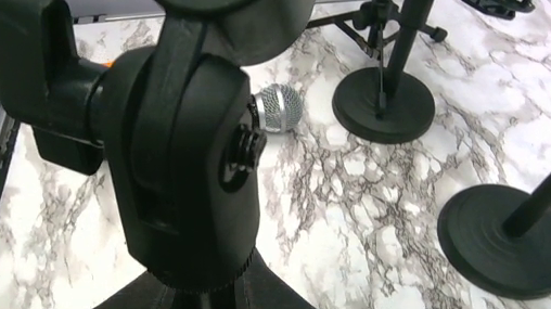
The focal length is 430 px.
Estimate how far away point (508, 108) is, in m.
0.473
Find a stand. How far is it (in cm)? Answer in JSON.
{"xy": [504, 239], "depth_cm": 36.0}
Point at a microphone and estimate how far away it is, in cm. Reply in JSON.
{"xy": [276, 108], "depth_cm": 42.7}
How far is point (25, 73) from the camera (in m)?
0.070
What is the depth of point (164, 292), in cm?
9.1
